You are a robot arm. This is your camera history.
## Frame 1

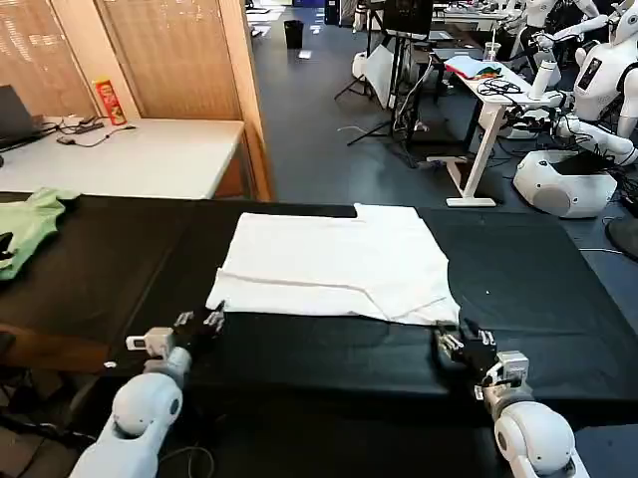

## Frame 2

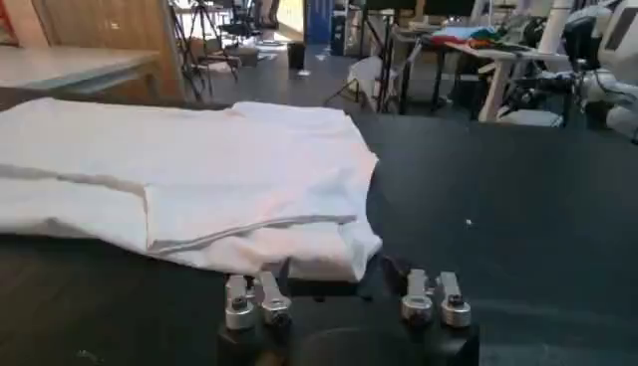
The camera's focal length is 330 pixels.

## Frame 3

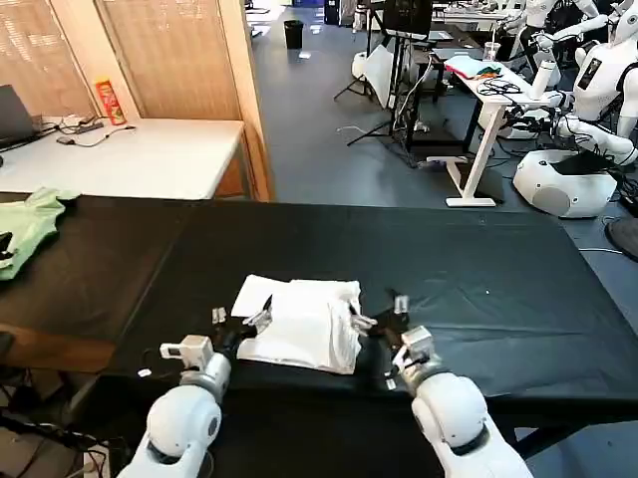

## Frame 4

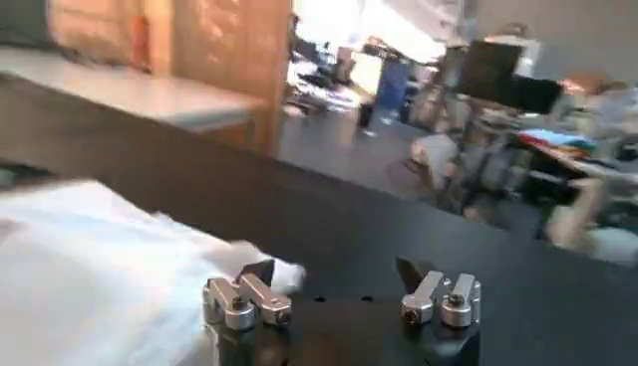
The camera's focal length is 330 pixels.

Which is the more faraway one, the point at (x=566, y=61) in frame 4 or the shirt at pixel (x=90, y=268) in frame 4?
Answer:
point at (x=566, y=61) in frame 4
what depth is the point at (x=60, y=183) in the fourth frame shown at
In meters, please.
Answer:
0.420
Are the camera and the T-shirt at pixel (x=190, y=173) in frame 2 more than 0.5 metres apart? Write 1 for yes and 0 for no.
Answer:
0
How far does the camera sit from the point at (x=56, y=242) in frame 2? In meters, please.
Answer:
0.273
